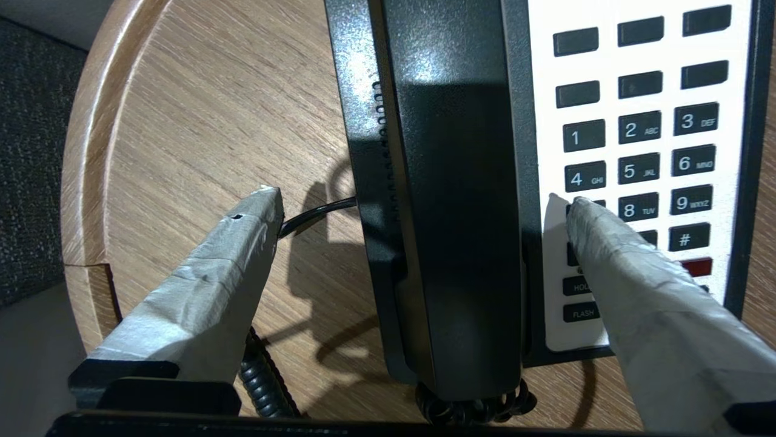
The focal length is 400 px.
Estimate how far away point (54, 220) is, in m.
0.393
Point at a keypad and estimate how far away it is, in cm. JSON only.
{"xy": [639, 125], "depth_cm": 12.7}
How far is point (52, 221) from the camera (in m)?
0.390
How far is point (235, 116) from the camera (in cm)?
20.0
